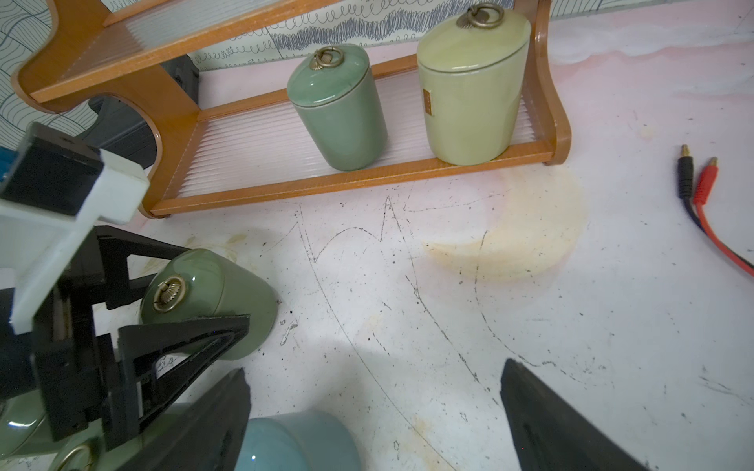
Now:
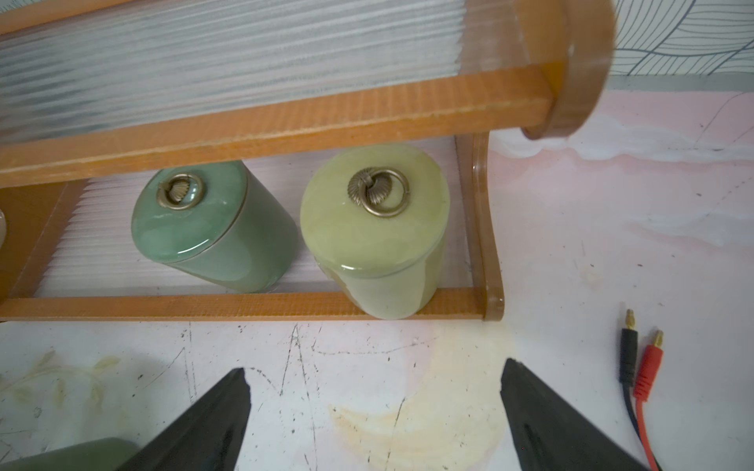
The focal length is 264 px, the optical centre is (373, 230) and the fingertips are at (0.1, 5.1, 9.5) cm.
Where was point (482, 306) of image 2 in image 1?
[551, 148]
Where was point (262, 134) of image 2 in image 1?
out of view
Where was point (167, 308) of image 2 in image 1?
[288, 187]
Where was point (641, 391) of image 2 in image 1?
[700, 198]
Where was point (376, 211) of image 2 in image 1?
[480, 23]
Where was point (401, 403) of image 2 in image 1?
[484, 234]
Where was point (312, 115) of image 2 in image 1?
out of view
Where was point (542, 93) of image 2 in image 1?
out of view
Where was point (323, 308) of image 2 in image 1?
[415, 168]
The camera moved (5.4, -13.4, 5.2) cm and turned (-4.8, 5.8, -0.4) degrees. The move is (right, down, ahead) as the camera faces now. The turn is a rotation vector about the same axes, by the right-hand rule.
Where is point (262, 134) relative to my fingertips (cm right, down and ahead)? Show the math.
In image 1: out of view, so can't triangulate
Depth: about 9.4 cm
Right of the camera: about -3.9 cm
Down from the camera: about -3.2 cm
Offset = (right, down, depth) - fingertips = (-3.9, -3.2, 9.4) - (0.1, 5.1, 9.5) = (-4.0, -8.3, -0.1) cm
Between the fingers? no
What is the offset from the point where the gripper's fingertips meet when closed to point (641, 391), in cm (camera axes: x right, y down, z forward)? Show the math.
In image 1: (700, 198)
Lens distortion: small
Corrected for the turn = (700, 198) rotated by (4.8, -5.8, 0.4) degrees = (643, 182)
Shift in y = 182 - 391 = -209 px
Pixels from centre = 182 - 230 = -48 px
Depth = (focal length * move down - pixels from centre * move ahead) / shift = (264 * (-13.4) - (-48) * 5.2) / (-209) = (-3537.6 - (-249.6)) / (-209) = -3288 / (-209) = 15.7 cm
Right of the camera: about 16.0 cm
Down from the camera: about 9.0 cm
Offset = (right, down, depth) - fingertips = (16.0, 9.0, 15.7) - (0.1, 5.1, 9.5) = (15.9, 3.9, 6.2) cm
Between the fingers? no
